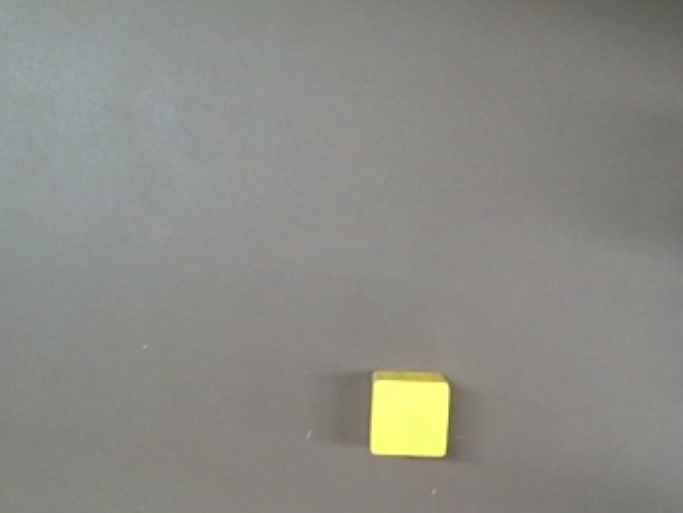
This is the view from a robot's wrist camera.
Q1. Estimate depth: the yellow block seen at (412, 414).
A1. About 51.1 centimetres

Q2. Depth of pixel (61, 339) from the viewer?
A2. About 57.3 centimetres

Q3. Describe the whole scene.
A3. A single yellow block with slightly rounded corners sits on a plain grey-brown surface, toward the bottom and a little right of centre. A few tiny pale specks are scattered on the surface, and the upper right corner is darker than the rest. Nothing else is in view.

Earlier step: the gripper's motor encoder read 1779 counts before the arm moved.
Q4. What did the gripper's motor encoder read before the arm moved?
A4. 1779 counts

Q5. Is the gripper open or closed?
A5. The gripper can't be seen in this photo, so I can't tell.

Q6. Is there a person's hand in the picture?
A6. No, there is no hand in the picture.

